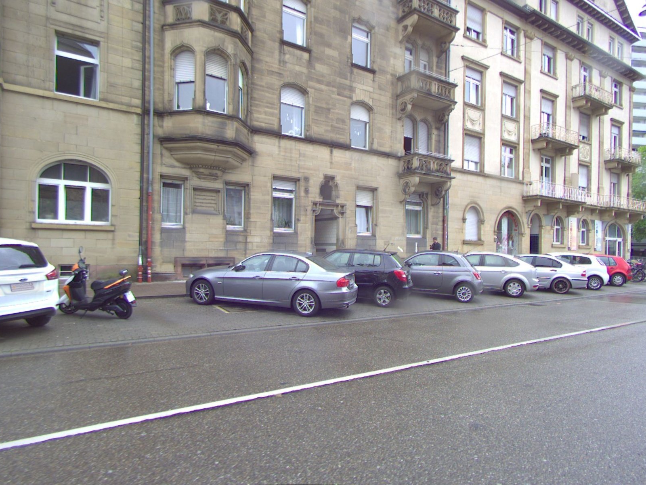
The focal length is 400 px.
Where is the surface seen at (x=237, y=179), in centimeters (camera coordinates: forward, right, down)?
(1470, -321, -226)

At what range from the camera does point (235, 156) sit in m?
14.4

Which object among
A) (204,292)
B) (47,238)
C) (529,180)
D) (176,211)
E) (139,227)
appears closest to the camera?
(204,292)

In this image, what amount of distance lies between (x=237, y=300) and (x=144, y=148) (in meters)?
6.22

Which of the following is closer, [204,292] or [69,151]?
[204,292]

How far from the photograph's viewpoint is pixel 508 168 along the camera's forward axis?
2542 cm

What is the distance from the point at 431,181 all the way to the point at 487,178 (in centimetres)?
508

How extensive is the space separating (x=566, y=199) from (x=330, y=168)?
18.7 m

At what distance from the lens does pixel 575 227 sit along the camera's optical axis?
97.1ft

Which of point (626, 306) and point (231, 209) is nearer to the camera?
point (626, 306)

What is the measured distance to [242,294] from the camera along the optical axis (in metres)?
9.60

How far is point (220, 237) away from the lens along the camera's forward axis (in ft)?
47.0

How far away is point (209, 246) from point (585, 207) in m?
28.6

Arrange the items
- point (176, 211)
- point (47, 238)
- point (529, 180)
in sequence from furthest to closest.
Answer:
point (529, 180) → point (176, 211) → point (47, 238)

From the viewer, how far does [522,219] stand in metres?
25.7

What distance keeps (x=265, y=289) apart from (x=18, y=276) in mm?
4820

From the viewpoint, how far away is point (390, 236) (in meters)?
19.2

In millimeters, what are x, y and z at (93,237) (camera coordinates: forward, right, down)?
(11986, -7131, -157)

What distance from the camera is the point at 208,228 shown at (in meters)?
14.1

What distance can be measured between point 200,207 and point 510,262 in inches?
440

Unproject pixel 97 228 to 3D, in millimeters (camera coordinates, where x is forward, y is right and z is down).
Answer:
(12060, -7051, -410)

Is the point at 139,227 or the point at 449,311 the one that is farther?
the point at 139,227

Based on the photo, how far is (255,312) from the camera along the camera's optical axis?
919cm
